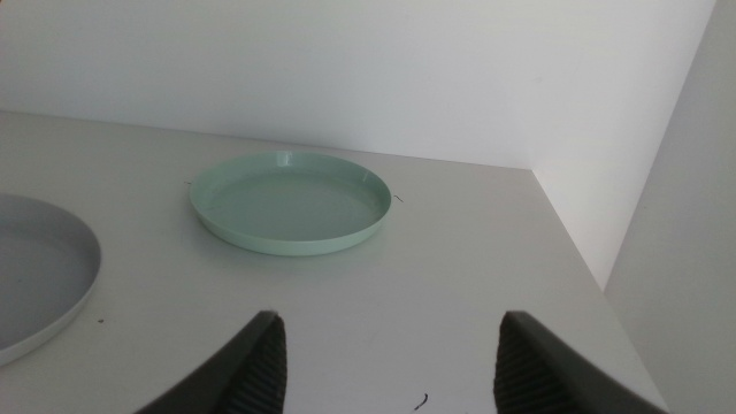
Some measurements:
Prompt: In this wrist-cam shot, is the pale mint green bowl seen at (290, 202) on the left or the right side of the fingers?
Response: left

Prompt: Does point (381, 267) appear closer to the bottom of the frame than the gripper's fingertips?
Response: no

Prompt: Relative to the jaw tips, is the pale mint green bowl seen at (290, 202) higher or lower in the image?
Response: higher

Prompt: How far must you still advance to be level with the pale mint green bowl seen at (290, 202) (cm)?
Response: 36.9

